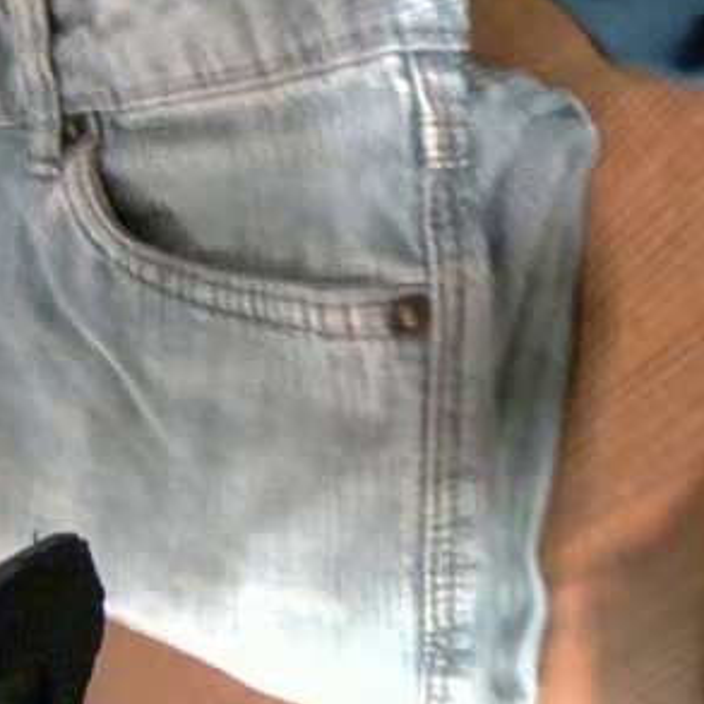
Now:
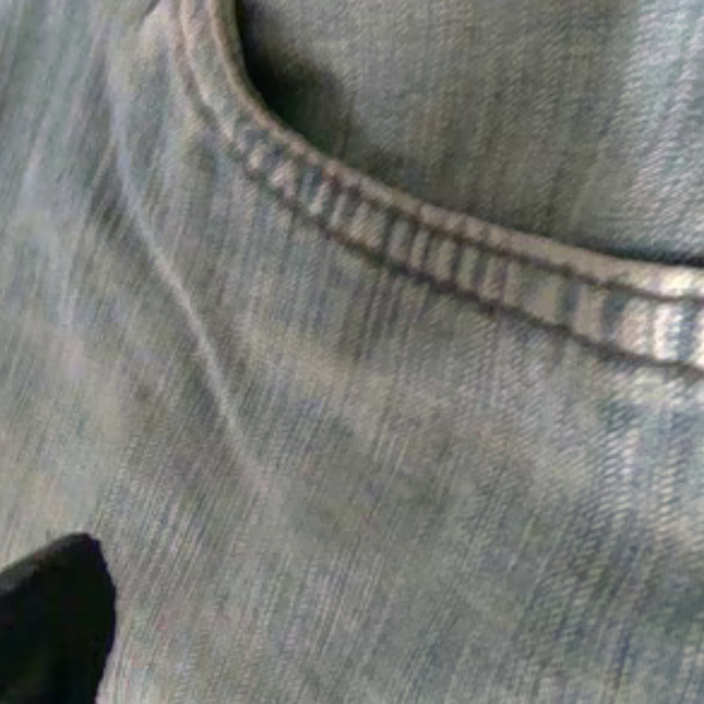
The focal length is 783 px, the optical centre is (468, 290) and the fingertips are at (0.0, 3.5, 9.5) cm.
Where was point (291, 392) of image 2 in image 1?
[183, 393]
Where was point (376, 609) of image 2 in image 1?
[250, 492]
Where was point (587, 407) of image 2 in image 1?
[325, 362]
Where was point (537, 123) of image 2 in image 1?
[280, 224]
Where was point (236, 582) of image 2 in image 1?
[172, 504]
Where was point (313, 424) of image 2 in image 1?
[198, 408]
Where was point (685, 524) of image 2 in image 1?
[370, 404]
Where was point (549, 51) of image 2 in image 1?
[278, 186]
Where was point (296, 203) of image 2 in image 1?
[162, 286]
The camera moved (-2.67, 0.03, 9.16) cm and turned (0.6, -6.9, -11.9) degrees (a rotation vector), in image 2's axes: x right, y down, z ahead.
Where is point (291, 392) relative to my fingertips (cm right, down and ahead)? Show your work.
Same point in image 1: (183, 393)
Lens distortion: small
With the camera's turn undone = (183, 393) rotated by (-0.6, 6.9, 11.9) degrees = (270, 348)
Disparity in y = 348 - 392 = -44 px
Pixels from centre = 348 - 290 = 58 px
Depth = (focal length · move down - pixels from centre · move ahead) / disparity = (783 · 0.03 - 58 · 9.16) / (-44) = (23.49 - 531.28) / (-44) = -507.79 / (-44) = 11.5 cm
Right of the camera = (x - centre x) · depth / focal length = (291 - 468) · 11.5 / 783 = -2.6 cm
Down from the camera = (y - centre y) · depth / focal length = (392 - 290) · 11.5 / 783 = 1.5 cm
Offset = (right, down, depth) - fingertips = (-2.6, 1.5, 11.5) - (0.0, 3.5, 9.5) = (-2.6, -2.0, 2.0) cm
Between the fingers? no
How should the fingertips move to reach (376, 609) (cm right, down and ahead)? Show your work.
Same point in image 1: (250, 492)
Lens distortion: small
With the camera's turn undone = (250, 492) rotated by (-0.6, 6.9, 11.9) degrees = (311, 456)
Disparity in y = 456 - 609 = -153 px
Pixels from centre = 456 - 290 = 166 px
Depth = (focal length · move down - pixels from centre · move ahead) / disparity = (783 · 0.03 - 166 · 9.16) / (-153) = (23.49 - 1520.56) / (-153) = -1497.07 / (-153) = 9.8 cm
Right of the camera = (x - centre x) · depth / focal length = (376 - 468) · 9.8 / 783 = -1.2 cm
Down from the camera = (y - centre y) · depth / focal length = (609 - 290) · 9.8 / 783 = 4.0 cm
Offset = (right, down, depth) - fingertips = (-1.2, 4.0, 9.8) - (0.0, 3.5, 9.5) = (-1.2, 0.5, 0.3) cm
Between the fingers? yes
